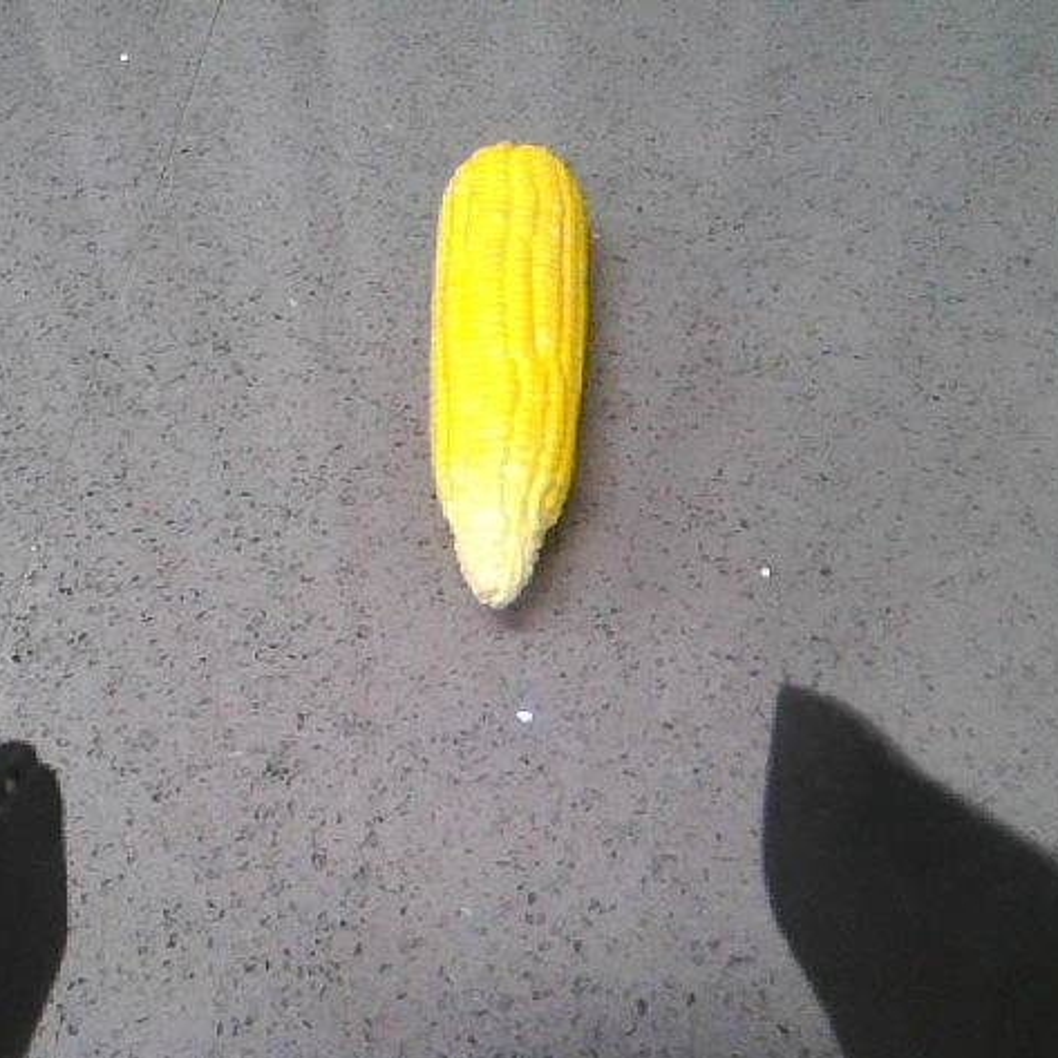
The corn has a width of 0.044 m.
